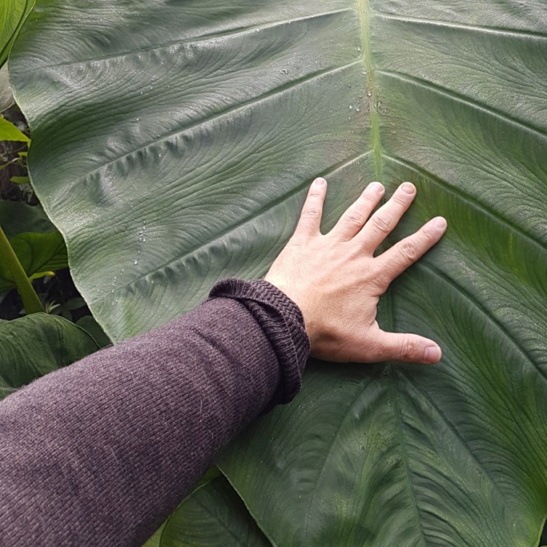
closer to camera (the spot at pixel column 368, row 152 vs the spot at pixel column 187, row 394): The spot at pixel column 187, row 394.
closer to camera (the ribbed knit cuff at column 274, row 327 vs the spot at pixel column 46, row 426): The spot at pixel column 46, row 426.
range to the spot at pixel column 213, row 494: 71 cm.
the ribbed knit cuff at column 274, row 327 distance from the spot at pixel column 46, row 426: 18 cm.
